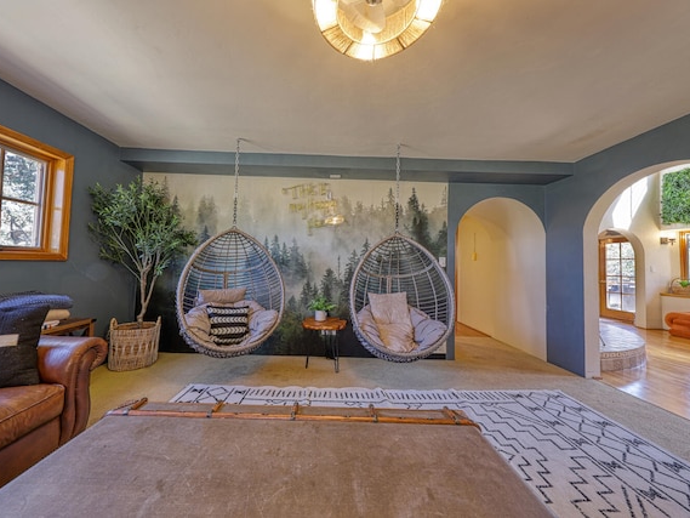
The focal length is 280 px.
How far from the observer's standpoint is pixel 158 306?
3374 mm

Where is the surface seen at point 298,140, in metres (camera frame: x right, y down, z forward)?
(-0.48, -1.21, 2.82)

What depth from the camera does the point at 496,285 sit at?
4.69m

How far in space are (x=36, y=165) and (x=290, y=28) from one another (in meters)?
2.58

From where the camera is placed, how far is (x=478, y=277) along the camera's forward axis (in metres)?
5.23

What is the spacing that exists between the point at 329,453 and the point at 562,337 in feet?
11.6

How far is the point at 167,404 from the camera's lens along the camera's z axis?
120 cm

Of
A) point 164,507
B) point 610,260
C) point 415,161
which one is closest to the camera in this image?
point 164,507

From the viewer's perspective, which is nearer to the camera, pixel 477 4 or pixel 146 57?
pixel 477 4

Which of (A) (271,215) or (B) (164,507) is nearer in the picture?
(B) (164,507)

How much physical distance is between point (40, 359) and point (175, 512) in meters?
1.48

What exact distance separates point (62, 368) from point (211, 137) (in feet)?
7.44

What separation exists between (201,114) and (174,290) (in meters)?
2.16

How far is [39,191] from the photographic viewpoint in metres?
2.33

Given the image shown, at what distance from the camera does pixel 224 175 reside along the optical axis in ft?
11.4

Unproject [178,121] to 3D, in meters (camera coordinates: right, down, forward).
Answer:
(-1.52, -1.25, 2.45)

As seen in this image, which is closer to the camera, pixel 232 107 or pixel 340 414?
pixel 340 414

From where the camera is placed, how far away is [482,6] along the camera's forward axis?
1.37 metres

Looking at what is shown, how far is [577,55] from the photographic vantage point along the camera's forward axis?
1.70 metres

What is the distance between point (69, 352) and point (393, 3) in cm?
235

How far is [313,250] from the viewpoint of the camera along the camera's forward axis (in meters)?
3.57

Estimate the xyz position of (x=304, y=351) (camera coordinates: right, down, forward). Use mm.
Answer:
(-519, 1160, 3497)

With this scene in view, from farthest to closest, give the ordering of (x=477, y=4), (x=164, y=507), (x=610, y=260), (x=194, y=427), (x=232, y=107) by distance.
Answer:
(x=610, y=260) → (x=232, y=107) → (x=477, y=4) → (x=194, y=427) → (x=164, y=507)
